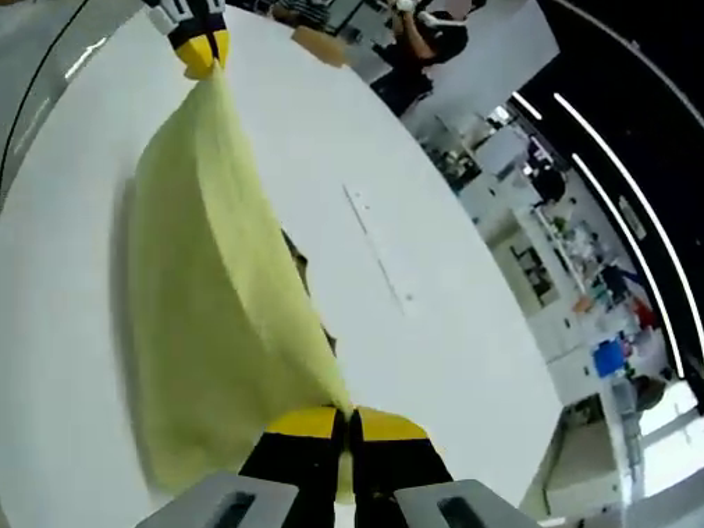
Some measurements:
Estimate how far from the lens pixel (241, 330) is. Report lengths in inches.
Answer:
5.1
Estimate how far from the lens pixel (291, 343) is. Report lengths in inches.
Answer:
4.8
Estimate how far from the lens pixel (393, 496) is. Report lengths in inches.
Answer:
2.0
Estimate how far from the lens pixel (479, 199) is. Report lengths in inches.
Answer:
85.4
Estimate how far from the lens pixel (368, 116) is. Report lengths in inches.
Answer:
37.9
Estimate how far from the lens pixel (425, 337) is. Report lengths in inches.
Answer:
18.2
